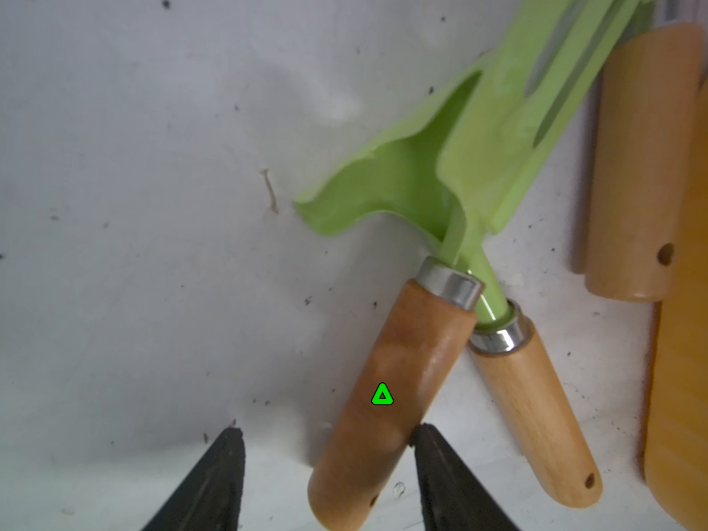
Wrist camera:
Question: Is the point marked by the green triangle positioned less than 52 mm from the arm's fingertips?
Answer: yes

